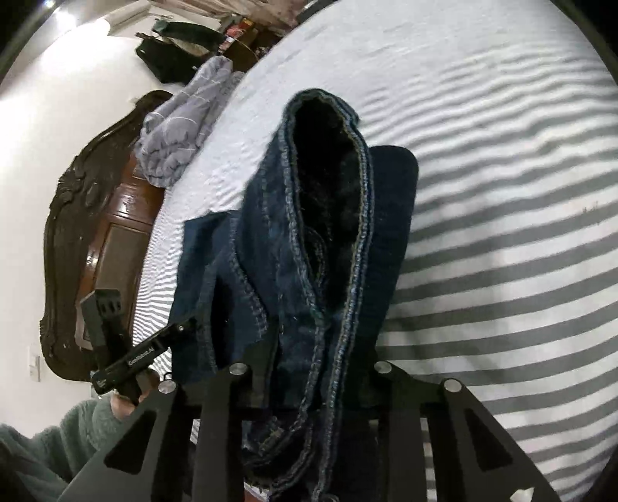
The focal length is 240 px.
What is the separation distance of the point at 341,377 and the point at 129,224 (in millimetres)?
1486

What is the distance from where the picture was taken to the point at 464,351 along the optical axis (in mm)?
82

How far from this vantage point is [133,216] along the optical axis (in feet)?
3.646

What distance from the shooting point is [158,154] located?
92.1 centimetres

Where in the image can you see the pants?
(309, 250)

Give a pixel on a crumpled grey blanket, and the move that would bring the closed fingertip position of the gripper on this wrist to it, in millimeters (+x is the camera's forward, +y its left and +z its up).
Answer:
[180, 126], offset (671, 546, 626)

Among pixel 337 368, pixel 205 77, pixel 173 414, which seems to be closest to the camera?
pixel 173 414

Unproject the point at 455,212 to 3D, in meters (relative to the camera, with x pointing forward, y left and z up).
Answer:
(0.102, -0.077, 0.026)

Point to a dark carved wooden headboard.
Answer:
(88, 231)

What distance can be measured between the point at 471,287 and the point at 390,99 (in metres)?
0.163

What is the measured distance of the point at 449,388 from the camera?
5.7cm

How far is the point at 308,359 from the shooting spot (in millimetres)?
83

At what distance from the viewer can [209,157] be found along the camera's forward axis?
59.8 cm

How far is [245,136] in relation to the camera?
40.0 centimetres

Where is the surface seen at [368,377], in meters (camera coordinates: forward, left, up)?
(0.073, -0.022, -0.040)

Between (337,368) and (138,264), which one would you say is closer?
(337,368)

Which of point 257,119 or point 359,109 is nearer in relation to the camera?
point 359,109

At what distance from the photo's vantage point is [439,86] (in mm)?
121

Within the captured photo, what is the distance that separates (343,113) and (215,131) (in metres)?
0.854

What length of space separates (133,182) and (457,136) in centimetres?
163.1
